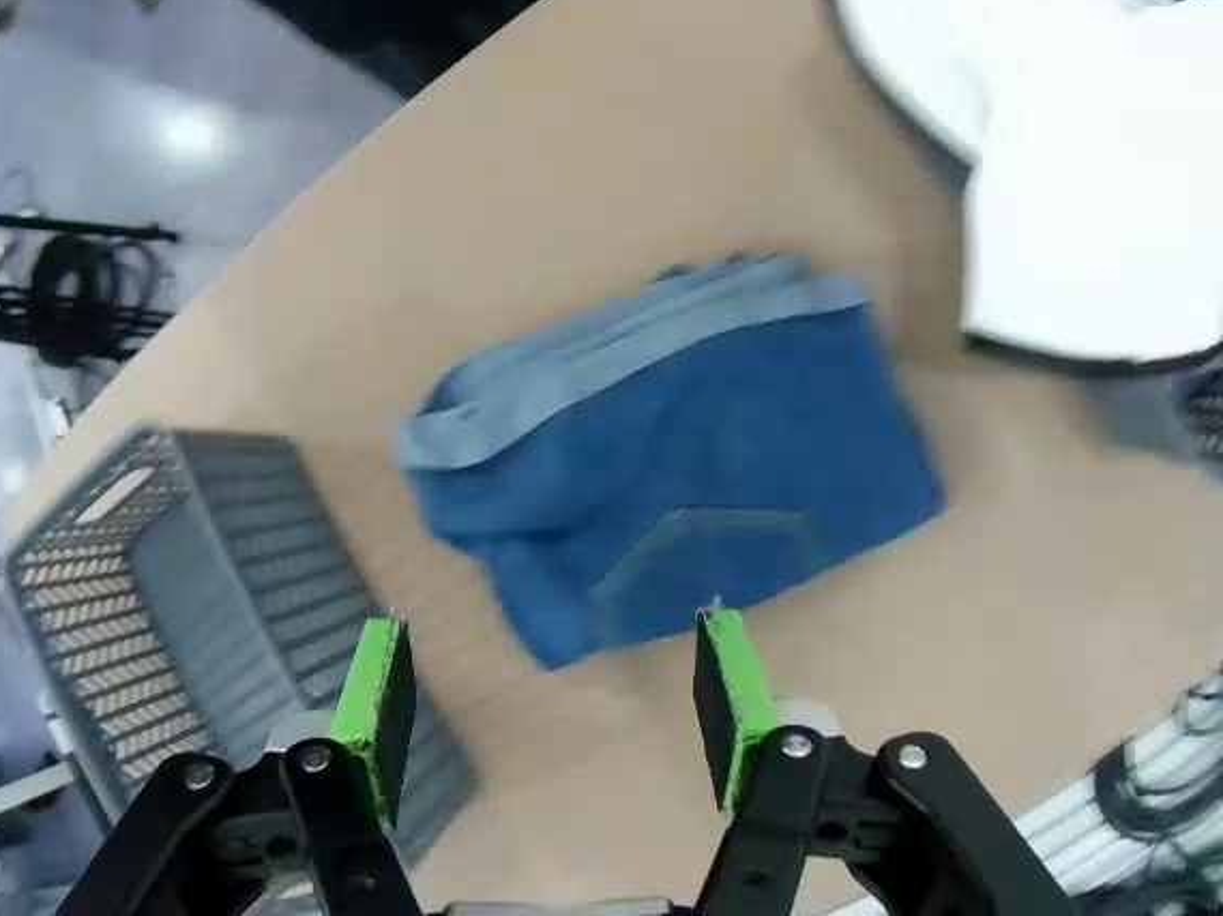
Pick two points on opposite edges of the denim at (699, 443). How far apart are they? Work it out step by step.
Real size: about 25.3 cm
Endpoints: (459, 549), (890, 360)
Size in pixels = sqrt((890 - 459)^2 + (549 - 360)^2) = 471 px
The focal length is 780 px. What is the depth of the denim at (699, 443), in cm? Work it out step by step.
Distance from the camera = focal length * real size / size in pixels = 780 * 25.3 / 471 = 41.9 cm
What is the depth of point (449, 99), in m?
0.481
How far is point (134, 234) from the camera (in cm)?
151.6
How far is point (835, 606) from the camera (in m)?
0.405
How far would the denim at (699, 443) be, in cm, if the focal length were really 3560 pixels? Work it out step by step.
Distance from the camera = focal length * real size / size in pixels = 3560 * 25.3 / 471 = 191.2 cm
